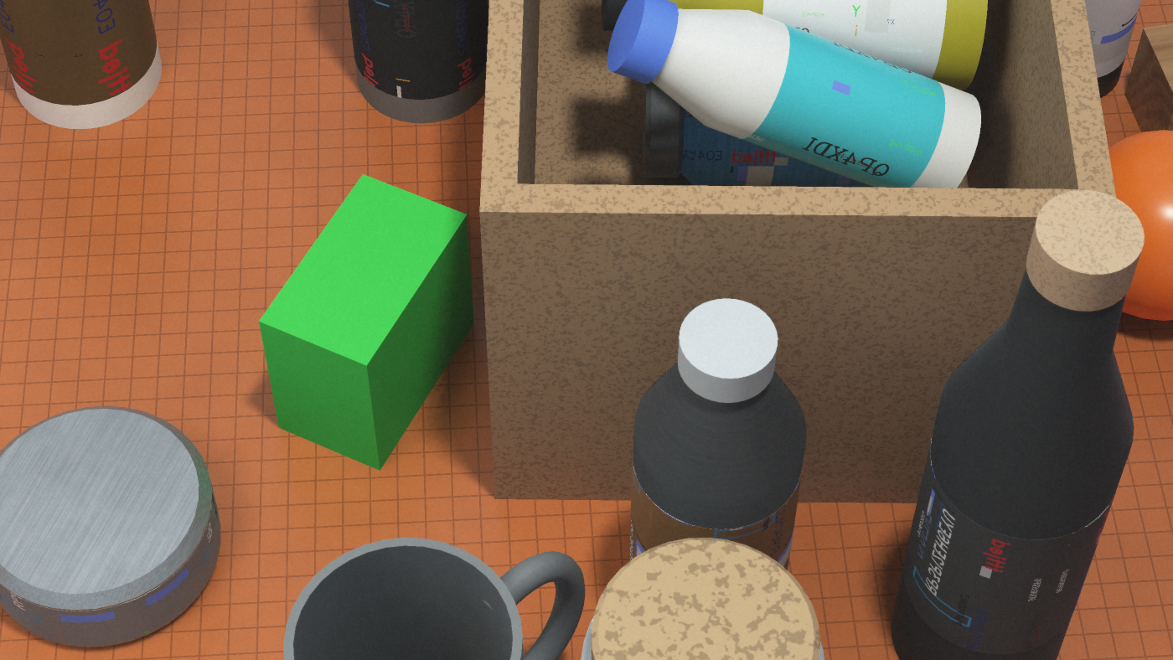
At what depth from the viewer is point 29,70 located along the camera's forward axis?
0.949 metres

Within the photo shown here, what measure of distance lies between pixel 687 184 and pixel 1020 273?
0.744 feet

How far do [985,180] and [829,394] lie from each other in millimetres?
148

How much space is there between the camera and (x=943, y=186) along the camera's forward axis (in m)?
0.836

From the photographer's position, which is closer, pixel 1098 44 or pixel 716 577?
pixel 716 577

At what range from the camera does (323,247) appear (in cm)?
84.9

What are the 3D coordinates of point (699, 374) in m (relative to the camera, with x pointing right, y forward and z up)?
(0.034, 0.703, -0.014)

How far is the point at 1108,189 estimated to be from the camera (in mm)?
735

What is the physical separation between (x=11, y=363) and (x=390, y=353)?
166 mm

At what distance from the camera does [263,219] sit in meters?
0.945

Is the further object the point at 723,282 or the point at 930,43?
the point at 930,43

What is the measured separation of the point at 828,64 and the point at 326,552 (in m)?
0.253

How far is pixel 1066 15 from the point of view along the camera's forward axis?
78.0 centimetres

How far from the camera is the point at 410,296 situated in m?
0.836

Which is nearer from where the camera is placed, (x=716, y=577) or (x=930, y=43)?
(x=716, y=577)

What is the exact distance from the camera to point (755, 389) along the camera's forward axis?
709 mm

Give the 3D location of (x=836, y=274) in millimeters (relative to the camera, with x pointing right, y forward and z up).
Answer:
(81, 753, 18)

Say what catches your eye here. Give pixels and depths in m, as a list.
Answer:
- can (104, 526): 0.818 m
- bottle (719, 439): 0.721 m
